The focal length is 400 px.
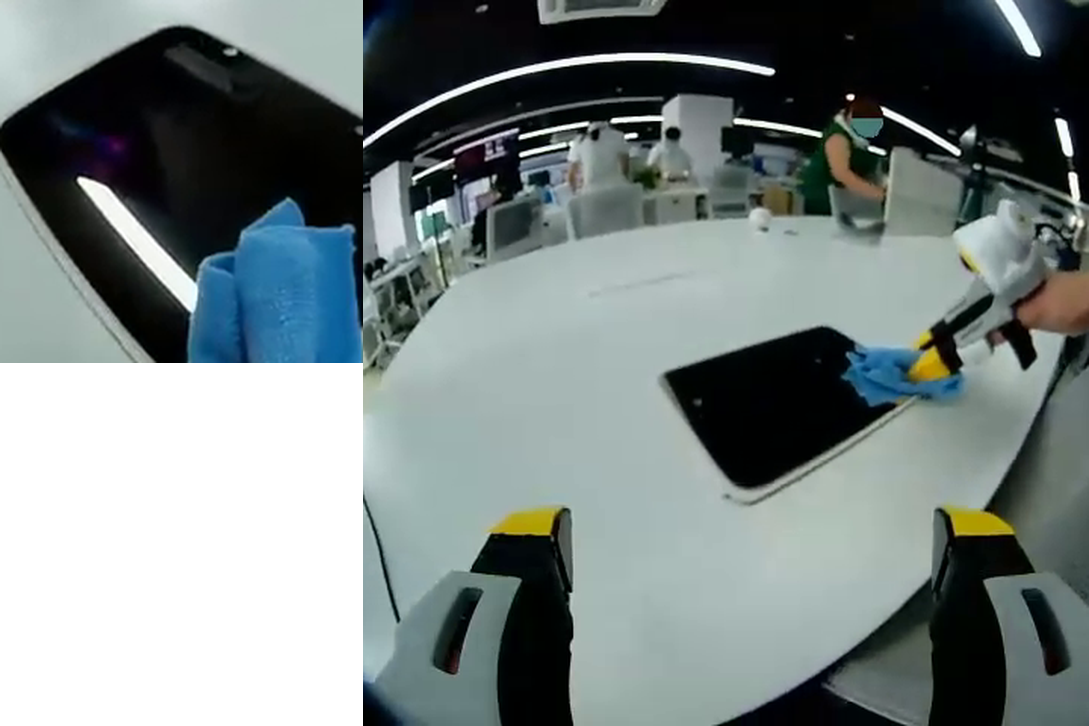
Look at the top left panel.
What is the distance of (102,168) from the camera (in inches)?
7.85

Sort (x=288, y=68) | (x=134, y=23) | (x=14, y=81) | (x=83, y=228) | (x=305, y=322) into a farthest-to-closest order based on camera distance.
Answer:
(x=134, y=23), (x=14, y=81), (x=288, y=68), (x=83, y=228), (x=305, y=322)

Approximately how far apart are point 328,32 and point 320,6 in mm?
50

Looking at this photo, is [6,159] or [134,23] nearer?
[6,159]

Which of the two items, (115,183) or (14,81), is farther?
(14,81)

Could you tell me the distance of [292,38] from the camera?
266 millimetres

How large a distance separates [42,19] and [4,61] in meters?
0.070

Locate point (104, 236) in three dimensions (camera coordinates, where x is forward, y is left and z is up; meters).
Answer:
(0.172, 0.034, -0.023)

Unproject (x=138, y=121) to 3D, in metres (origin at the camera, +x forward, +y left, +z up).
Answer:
(0.219, 0.025, 0.033)

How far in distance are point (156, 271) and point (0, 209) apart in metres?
0.099

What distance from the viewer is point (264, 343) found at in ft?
0.342

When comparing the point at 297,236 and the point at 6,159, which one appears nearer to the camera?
the point at 297,236

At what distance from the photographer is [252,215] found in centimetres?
16.8

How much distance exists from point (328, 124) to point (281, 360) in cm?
13.7

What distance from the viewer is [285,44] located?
262 millimetres

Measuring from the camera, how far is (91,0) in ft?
1.184

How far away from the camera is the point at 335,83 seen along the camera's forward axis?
227 millimetres

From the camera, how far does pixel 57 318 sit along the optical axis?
154 mm

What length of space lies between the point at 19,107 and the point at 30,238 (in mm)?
112

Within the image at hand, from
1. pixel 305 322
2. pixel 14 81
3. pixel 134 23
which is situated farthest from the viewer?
pixel 134 23

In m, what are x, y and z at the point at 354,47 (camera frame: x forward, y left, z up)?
(0.254, -0.119, 0.098)

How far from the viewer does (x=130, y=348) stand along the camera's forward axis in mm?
139

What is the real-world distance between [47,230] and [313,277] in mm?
121
